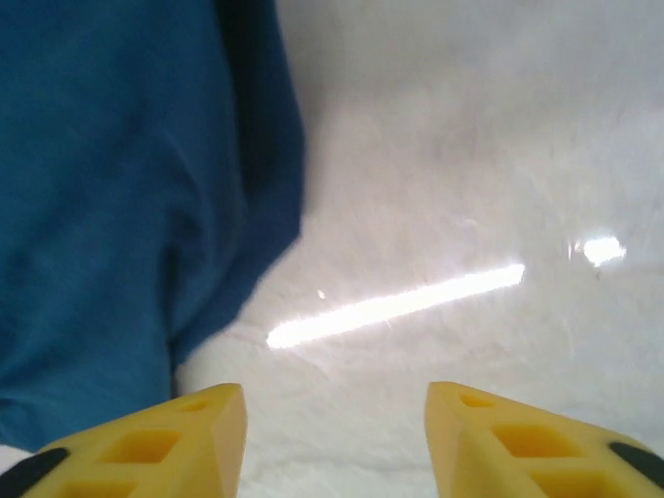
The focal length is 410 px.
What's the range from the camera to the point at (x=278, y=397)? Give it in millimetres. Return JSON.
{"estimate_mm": 219}
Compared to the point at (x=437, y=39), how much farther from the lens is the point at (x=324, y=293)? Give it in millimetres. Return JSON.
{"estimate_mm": 49}
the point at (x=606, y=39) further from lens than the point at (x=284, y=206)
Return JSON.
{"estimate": false}
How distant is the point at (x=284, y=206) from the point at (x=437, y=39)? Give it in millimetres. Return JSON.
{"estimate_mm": 84}
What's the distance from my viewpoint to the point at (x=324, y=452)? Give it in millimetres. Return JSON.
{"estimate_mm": 226}
